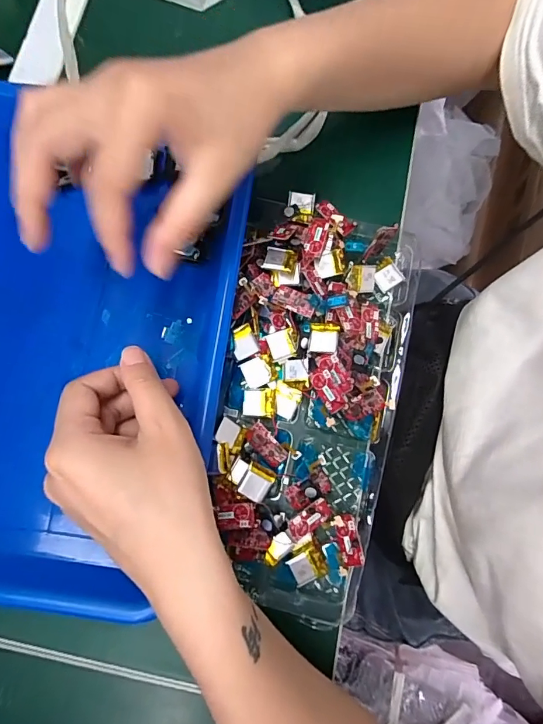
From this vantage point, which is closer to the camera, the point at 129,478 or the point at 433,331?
the point at 129,478

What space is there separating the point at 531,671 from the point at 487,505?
10.9 centimetres

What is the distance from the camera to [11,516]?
265mm

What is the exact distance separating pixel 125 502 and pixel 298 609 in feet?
0.445

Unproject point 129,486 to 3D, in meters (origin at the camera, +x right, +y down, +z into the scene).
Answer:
(-0.063, 0.055, 0.191)

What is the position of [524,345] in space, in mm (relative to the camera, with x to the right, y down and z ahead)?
(166, -11, 283)

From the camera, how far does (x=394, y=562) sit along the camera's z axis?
16.14 inches

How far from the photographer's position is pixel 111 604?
235mm

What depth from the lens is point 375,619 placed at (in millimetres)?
472

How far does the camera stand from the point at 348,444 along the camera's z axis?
285mm

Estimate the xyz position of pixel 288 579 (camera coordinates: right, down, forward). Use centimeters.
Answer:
(1.1, 13.6, 26.9)

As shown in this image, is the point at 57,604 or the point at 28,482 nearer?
the point at 57,604

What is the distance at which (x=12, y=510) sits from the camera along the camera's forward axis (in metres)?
0.267

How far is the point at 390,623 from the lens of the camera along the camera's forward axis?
470 mm

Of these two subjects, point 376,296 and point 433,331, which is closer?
point 376,296

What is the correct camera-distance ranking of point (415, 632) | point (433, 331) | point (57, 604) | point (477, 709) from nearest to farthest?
point (57, 604), point (433, 331), point (415, 632), point (477, 709)

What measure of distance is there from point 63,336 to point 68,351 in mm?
11

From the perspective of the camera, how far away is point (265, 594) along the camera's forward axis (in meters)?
0.259

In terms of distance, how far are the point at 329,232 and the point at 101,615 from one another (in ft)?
0.895

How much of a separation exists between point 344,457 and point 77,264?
22.4 cm

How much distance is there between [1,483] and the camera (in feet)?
0.898

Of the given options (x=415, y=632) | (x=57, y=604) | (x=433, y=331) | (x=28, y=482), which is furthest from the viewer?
(x=415, y=632)

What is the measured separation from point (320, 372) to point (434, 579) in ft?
0.745
